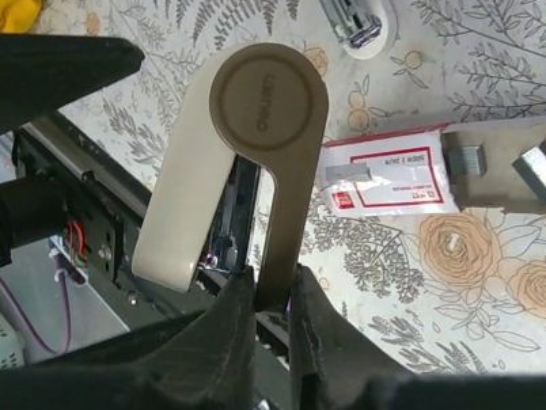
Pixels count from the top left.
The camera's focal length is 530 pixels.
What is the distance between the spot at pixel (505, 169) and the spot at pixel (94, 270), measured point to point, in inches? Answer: Around 16.4 inches, point to point.
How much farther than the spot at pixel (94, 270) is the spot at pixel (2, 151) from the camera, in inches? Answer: Depth difference is 3.7 inches.
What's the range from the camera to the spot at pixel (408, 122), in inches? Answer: Maybe 9.7 inches.
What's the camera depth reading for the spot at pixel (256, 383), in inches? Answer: Depth: 15.4 inches.
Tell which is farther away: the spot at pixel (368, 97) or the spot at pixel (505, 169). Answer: I think the spot at pixel (368, 97).
